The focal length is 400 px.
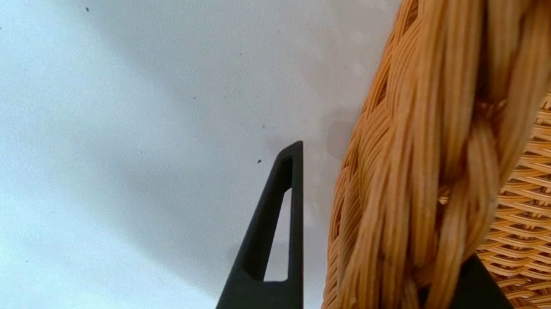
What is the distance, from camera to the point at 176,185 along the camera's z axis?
149 millimetres

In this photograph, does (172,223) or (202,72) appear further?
(172,223)

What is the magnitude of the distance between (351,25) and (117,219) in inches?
4.31

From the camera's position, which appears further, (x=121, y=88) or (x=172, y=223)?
(x=172, y=223)

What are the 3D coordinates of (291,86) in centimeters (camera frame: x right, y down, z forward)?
(0.6, -2.3, 13.4)

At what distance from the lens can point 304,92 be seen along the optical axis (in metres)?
0.135

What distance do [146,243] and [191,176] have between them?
0.036 m

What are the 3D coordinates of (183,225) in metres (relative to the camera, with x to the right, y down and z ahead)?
(-0.035, 0.028, 0.157)

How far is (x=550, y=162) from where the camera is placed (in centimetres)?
13.0

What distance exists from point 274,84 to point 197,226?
0.065m

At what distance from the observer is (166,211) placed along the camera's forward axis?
15.4cm

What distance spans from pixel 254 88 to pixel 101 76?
4.7cm

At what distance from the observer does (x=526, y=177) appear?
0.132 m

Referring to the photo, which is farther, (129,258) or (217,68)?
(129,258)

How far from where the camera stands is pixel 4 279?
16.3 centimetres

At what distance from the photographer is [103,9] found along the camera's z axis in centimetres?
11.9

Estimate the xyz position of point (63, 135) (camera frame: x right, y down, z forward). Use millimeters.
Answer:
(-69, -6, 136)

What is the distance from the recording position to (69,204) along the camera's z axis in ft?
0.488

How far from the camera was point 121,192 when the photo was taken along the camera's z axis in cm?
14.8

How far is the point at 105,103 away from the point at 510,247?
0.507 ft

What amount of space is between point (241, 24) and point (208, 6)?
0.010 metres
